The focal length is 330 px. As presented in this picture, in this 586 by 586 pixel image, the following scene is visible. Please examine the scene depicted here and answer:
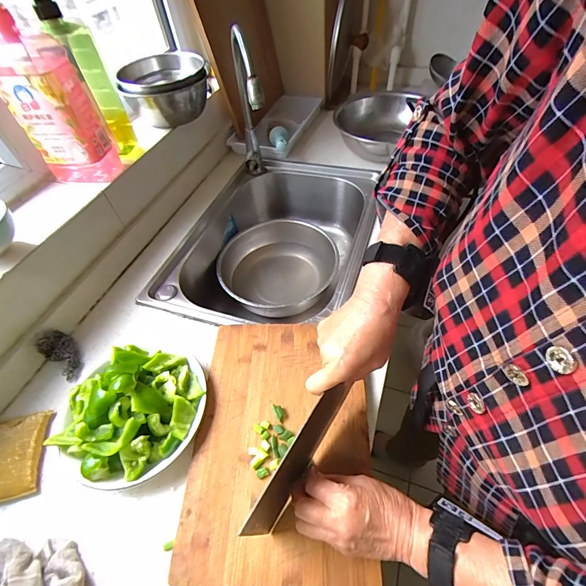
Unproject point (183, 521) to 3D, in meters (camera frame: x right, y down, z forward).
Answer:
(-0.127, 0.265, 0.381)

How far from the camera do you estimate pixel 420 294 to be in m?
0.358

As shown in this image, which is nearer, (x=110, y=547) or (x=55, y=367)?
(x=110, y=547)

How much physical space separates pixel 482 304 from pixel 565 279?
6.2cm

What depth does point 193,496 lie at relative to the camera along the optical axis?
0.395m

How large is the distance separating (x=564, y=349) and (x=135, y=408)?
43.4 centimetres

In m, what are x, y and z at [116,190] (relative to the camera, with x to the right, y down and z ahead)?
(-0.337, -0.197, 0.627)

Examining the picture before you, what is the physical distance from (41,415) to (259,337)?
0.336 metres

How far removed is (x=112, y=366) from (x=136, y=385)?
0.137 ft

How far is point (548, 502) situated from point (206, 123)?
0.892m

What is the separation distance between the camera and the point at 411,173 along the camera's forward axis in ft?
1.095

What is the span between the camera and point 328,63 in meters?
0.854

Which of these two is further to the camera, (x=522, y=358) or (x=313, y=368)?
(x=313, y=368)

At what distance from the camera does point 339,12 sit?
780 millimetres

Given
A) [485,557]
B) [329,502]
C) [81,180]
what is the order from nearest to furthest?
[485,557] → [329,502] → [81,180]

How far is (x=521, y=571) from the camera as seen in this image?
0.251m

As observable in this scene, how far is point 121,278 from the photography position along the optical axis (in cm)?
65.0

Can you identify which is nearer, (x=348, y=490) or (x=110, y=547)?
(x=348, y=490)

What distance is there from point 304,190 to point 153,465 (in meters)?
0.727

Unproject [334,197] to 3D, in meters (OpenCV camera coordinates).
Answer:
(0.109, -0.251, 0.862)

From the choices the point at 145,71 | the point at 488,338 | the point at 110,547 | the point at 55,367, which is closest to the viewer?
the point at 488,338

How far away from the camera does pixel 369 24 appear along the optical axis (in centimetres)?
95.6

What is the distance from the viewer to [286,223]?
86.3 centimetres
